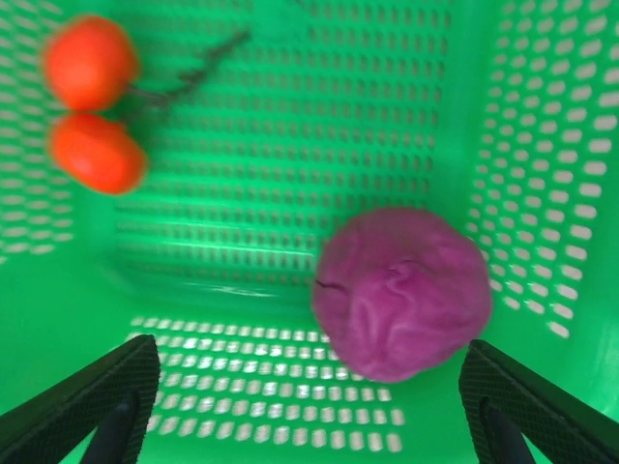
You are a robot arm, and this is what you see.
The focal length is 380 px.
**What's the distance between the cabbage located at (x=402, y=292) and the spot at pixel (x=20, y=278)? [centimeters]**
About 16.9cm apart.

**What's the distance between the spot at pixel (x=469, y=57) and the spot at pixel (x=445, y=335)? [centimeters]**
About 13.6cm apart.

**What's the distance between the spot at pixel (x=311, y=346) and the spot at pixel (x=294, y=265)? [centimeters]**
About 4.5cm apart.

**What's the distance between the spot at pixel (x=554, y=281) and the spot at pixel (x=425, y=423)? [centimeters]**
About 7.4cm apart.

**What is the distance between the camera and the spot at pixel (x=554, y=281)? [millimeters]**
It's about 139mm away.

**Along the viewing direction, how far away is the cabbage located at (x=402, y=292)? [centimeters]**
Its depth is about 14.3cm.

